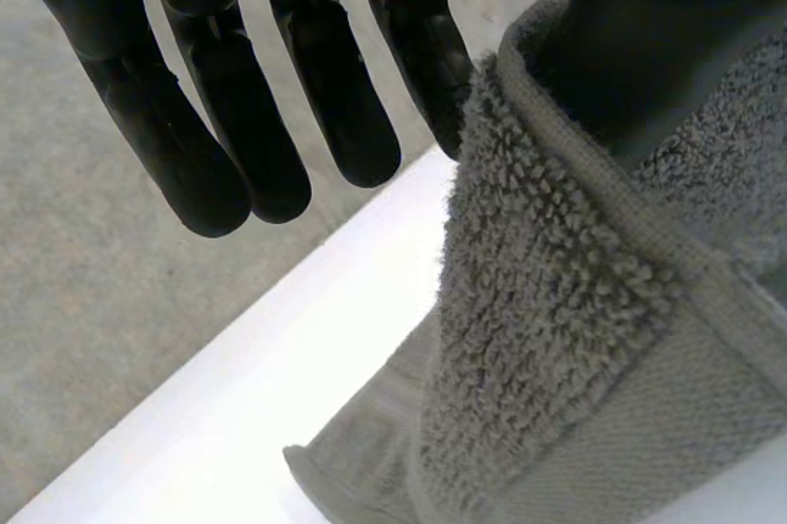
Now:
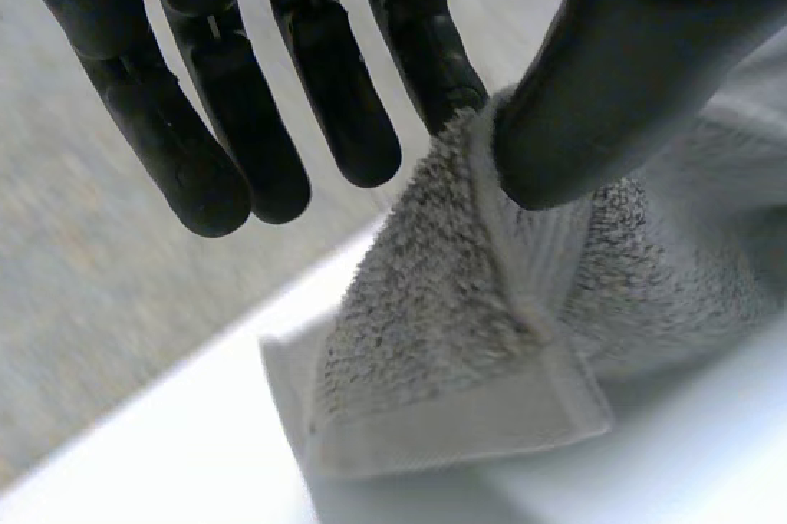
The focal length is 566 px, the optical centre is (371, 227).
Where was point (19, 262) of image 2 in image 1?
[19, 311]
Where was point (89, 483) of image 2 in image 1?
[104, 491]
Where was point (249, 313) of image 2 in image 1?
[222, 331]
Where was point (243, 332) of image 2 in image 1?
[218, 350]
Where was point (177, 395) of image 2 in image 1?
[167, 411]
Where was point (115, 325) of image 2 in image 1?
[107, 354]
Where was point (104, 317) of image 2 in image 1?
[97, 349]
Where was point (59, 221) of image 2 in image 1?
[49, 273]
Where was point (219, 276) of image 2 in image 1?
[192, 302]
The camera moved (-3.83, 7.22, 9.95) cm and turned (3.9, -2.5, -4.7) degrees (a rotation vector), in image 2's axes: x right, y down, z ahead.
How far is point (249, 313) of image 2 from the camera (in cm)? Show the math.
In image 1: (222, 331)
Lens distortion: small
Without the rotation = (222, 331) rotated by (-3.9, 2.5, 4.7) degrees = (237, 358)
Disparity in y = 358 - 313 = 45 px
Pixels from centre = 358 - 227 = 131 px
Depth = (focal length * move down - pixels from centre * move ahead) / disparity = (566 * 7.22 - 131 * 9.95) / 45 = (4086.52 - 1303.45) / 45 = 2783.07 / 45 = 61.8 cm
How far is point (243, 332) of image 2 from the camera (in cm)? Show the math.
In image 1: (218, 350)
Lens distortion: small
Without the rotation = (218, 350) rotated by (-3.9, 2.5, 4.7) degrees = (231, 377)
Disparity in y = 377 - 332 = 45 px
Pixels from centre = 377 - 227 = 150 px
Depth = (focal length * move down - pixels from centre * move ahead) / disparity = (566 * 7.22 - 150 * 9.95) / 45 = (4086.52 - 1492.5) / 45 = 2594.02 / 45 = 57.6 cm
